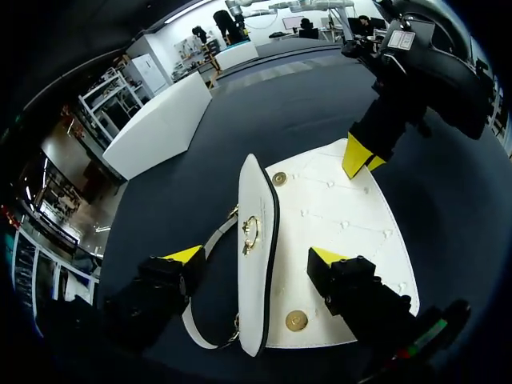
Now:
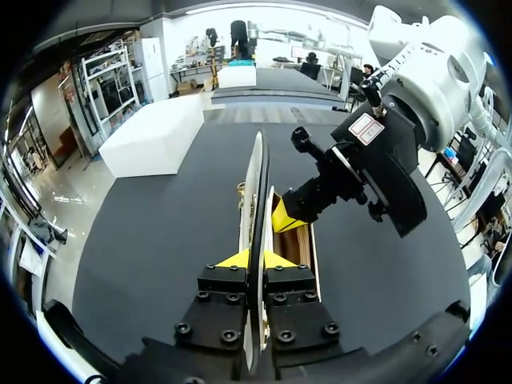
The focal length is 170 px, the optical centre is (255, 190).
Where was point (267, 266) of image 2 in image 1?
moved
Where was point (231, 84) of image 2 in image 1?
[233, 63]
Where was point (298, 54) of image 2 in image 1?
[291, 23]
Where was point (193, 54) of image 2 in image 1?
[189, 56]
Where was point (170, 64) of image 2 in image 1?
[170, 72]
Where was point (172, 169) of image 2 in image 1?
[182, 146]
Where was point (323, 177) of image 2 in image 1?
moved
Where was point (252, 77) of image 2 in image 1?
[252, 50]
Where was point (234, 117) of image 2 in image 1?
[243, 83]
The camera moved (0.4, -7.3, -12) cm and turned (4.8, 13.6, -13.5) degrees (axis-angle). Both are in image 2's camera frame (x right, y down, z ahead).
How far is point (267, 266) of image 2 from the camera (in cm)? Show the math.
In image 1: it moved, so can't triangulate
Estimated depth ≈ 9.0 cm
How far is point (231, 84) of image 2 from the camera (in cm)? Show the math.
In image 1: (233, 63)
Lens distortion: too large to triangulate
Estimated depth ≈ 124.1 cm
